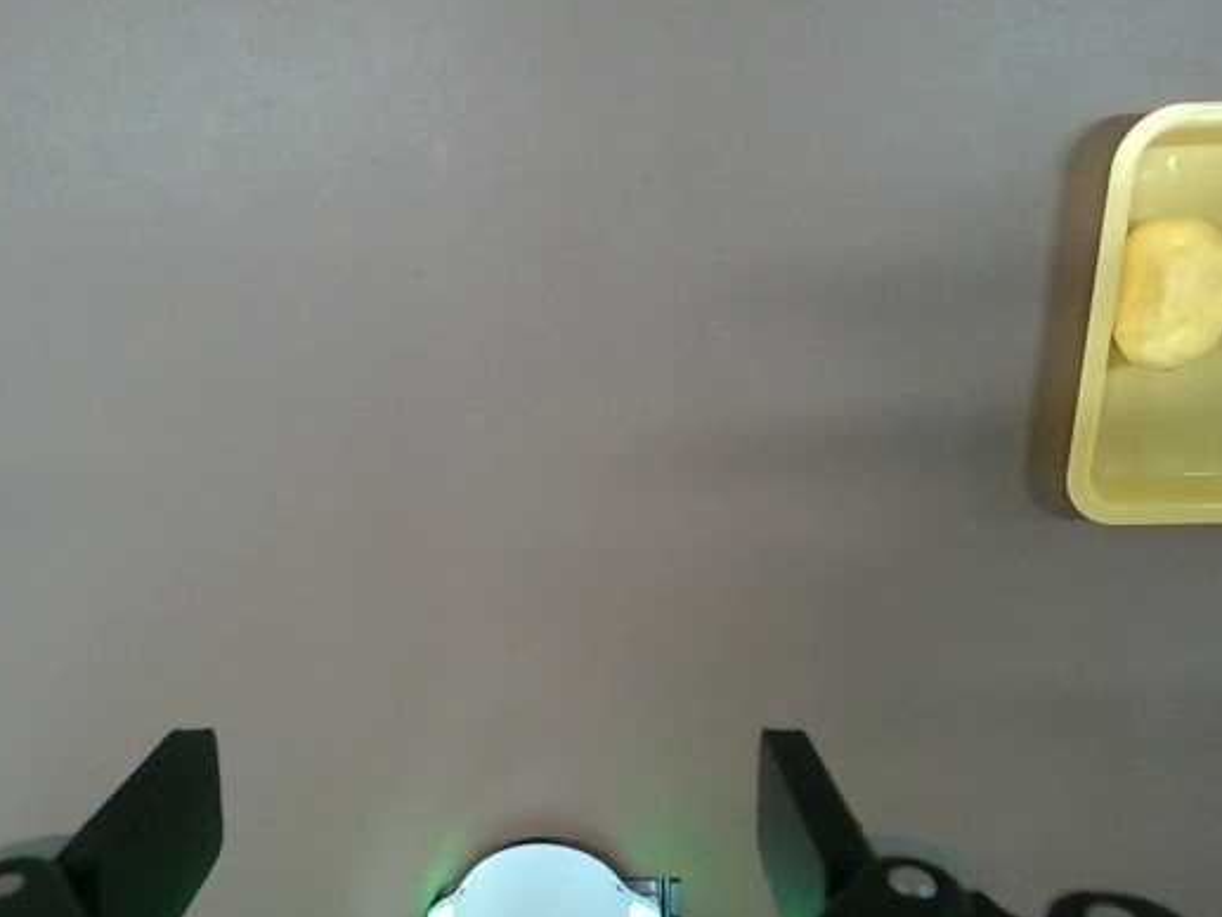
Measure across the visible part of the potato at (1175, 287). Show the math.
Physical span ≈ 8.8 cm
Edges: (1164, 368), (1186, 218)
Span in the image = √((1186 − 1164)² + (368 − 218)²) = 152 px
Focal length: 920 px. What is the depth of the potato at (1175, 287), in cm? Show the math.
Distance = focal length × physical span / span in the image = 920 × 8.8 / 152 = 53.3 cm
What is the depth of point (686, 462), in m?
0.614
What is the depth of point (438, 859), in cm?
71.0
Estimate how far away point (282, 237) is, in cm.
58.0
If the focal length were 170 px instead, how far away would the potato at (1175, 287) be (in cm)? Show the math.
Distance = focal length × physical span / span in the image = 170 × 8.8 / 152 = 9.8 cm
